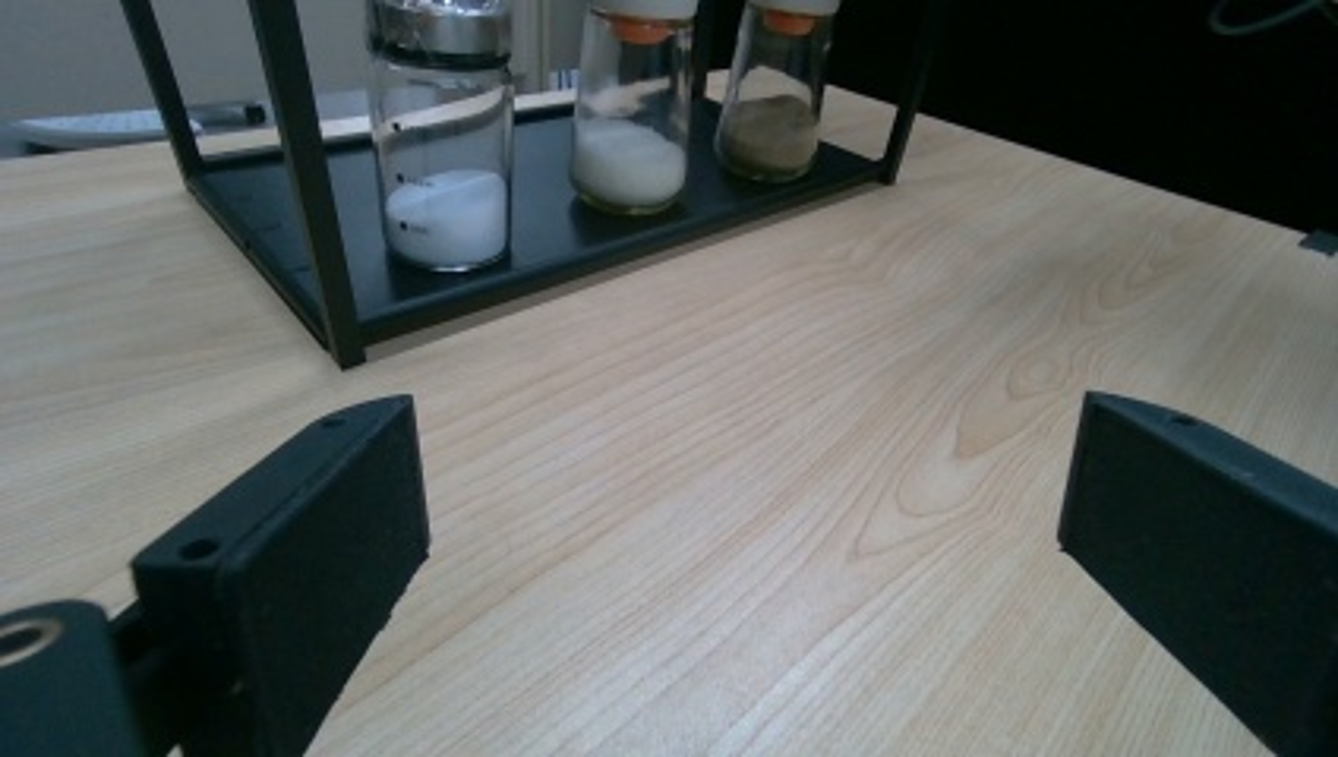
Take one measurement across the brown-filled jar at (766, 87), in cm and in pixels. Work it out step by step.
Actual size ≈ 5.6 cm
Endpoints: (731, 82), (822, 95)
Apparent size = √((822 - 731)² + (95 - 82)²) = 92 px
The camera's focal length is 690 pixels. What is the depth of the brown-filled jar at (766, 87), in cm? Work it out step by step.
Distance = focal length · actual size / apparent size = 690 · 5.6 / 92 = 42.0 cm
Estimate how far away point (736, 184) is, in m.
0.436
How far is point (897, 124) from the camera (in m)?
0.459
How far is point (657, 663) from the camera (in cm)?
17.5
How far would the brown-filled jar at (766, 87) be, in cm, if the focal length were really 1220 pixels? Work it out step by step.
Distance = focal length · actual size / apparent size = 1220 · 5.6 / 92 = 74.3 cm
